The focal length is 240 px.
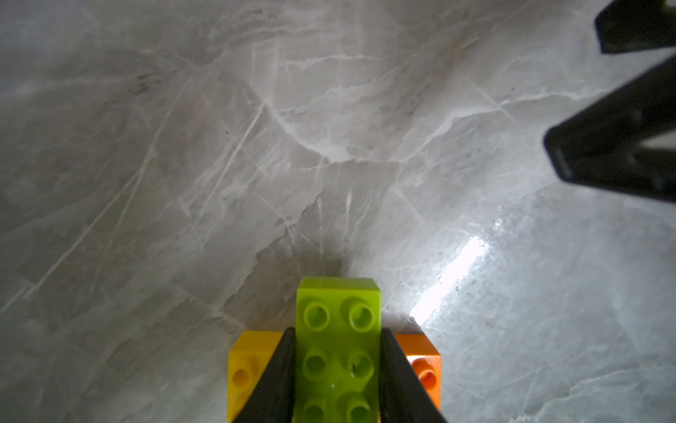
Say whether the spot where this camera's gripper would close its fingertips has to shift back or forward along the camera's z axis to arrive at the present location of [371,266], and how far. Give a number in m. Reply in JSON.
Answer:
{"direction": "forward", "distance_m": 0.031}

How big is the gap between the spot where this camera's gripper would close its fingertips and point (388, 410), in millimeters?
28

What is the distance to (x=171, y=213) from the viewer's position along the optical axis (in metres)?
0.123

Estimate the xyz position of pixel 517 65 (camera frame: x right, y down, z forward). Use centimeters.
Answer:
(9.7, -7.1, 12.6)

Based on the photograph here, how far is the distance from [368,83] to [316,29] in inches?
1.48

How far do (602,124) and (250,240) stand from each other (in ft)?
0.426

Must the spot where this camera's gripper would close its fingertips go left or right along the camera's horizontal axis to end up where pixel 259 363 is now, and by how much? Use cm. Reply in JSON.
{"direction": "left", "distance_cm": 3.5}

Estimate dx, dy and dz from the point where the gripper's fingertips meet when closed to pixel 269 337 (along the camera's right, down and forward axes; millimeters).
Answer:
(-33, 10, 24)

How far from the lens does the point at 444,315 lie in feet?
0.417

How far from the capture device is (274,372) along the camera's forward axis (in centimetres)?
7.1

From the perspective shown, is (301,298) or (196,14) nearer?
(301,298)

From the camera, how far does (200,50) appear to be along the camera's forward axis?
0.402 ft

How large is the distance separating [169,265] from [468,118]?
0.569ft

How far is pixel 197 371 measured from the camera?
4.90 inches

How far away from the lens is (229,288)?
0.124 meters

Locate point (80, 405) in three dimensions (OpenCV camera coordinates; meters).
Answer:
(-0.133, 0.096, 0.123)

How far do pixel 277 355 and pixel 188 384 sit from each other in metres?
0.085

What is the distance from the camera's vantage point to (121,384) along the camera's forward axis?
0.406 feet

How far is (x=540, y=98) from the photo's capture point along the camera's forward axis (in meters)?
0.127

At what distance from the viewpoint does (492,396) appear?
128 millimetres

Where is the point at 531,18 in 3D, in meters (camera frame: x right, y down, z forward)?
(0.104, -0.095, 0.126)

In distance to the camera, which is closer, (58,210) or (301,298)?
(301,298)

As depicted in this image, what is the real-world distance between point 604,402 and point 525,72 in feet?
0.569

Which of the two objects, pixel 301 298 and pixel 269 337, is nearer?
pixel 301 298

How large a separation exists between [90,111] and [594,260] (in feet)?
0.907
